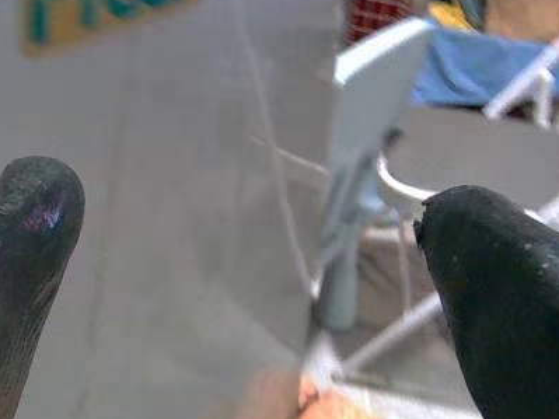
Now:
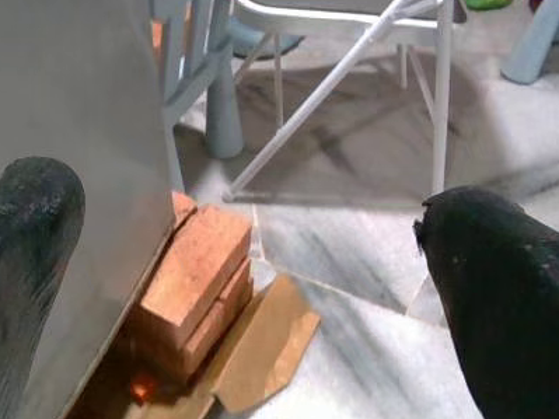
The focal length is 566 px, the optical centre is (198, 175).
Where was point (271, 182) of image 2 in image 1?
[387, 367]
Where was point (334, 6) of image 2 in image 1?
hidden
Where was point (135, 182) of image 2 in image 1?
[276, 367]
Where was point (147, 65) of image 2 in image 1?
[309, 245]
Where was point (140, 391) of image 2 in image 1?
out of view
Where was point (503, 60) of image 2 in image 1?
out of view
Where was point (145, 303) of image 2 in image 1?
out of view
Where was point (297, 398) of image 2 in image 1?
out of view
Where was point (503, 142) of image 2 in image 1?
out of view
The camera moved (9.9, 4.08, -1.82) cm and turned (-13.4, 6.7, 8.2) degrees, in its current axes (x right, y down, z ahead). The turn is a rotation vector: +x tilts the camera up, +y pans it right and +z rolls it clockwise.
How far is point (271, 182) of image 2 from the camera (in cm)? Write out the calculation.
Match in image 1: (387, 367)
Lens distortion: small
With the camera's turn undone = (387, 367) rotated by (13.4, -6.7, -8.2) degrees = (324, 203)
Parallax in x = 324 − 271 = 53 px
Pixels from centre = 324 − 198 = 126 px
Depth = (focal length × move right − pixels from centre × move ahead) / parallax = (566 × 9.9 − 126 × (-1.82)) / 53 = (5603.4 − (-229.32)) / 53 = 5832.72 / 53 = 110.1 cm
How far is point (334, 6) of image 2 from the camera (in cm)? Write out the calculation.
Match in image 1: hidden, so can't triangulate
Estimated depth ≈ 85.8 cm
